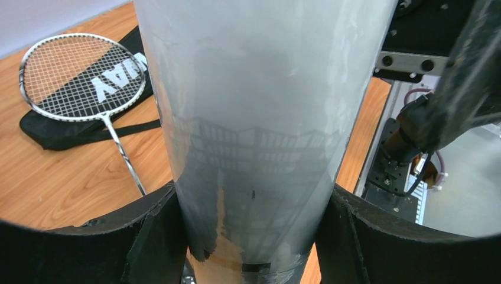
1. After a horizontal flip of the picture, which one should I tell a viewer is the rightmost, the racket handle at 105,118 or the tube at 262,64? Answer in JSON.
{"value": "the racket handle"}
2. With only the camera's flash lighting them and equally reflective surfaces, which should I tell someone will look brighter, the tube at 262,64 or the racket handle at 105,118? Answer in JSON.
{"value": "the tube"}
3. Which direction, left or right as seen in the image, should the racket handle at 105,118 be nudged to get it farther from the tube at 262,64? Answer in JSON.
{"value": "left"}
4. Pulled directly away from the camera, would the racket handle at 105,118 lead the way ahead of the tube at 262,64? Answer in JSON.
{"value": "yes"}
